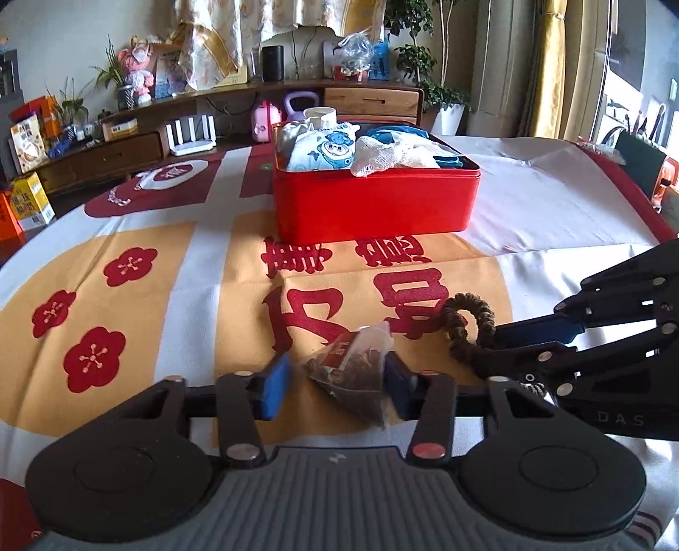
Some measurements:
From the lens, the spot at pixel (386, 363) is about 5 inches away.
The estimated depth of the spot at pixel (504, 393) from the camera is 3 inches.
Measured from the camera, the spot at pixel (151, 353) is 7 inches away.
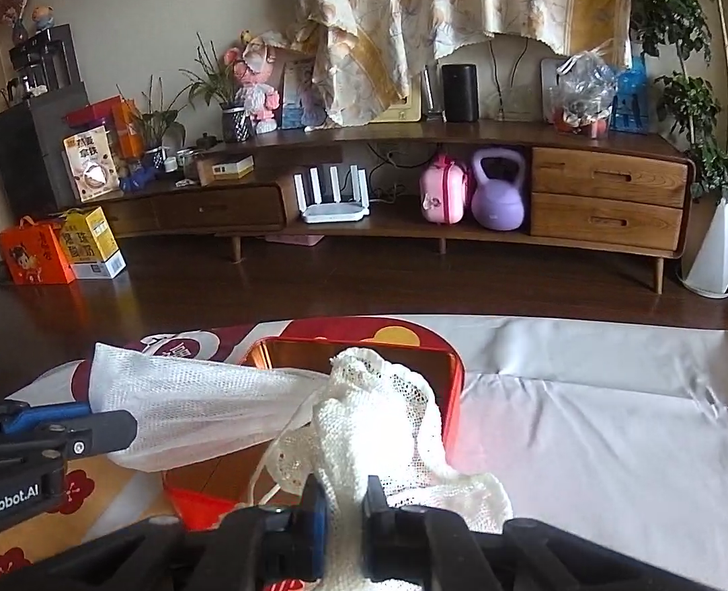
From the lens, the spot at pixel (175, 375) is about 8 inches away.
The estimated depth of the spot at pixel (296, 84) from the camera is 71 inches.
Measured from the camera, the spot at pixel (178, 121) is 81 inches away.
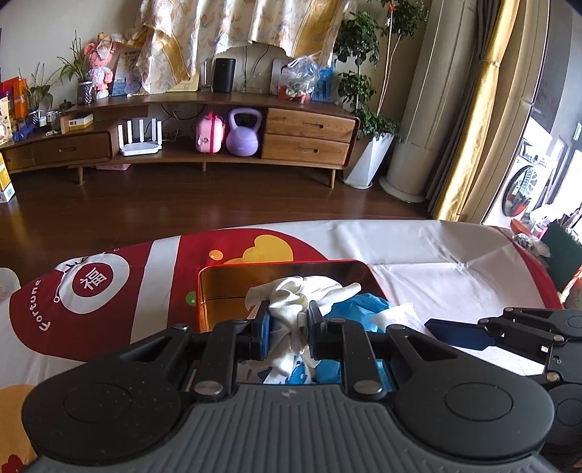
From the lens, the spot at pixel (422, 110) is about 55 inches away.
The estimated depth of the spot at pixel (194, 54) from the camera is 45 inches.
Measured from the camera, the spot at pixel (211, 217) is 49 inches away.
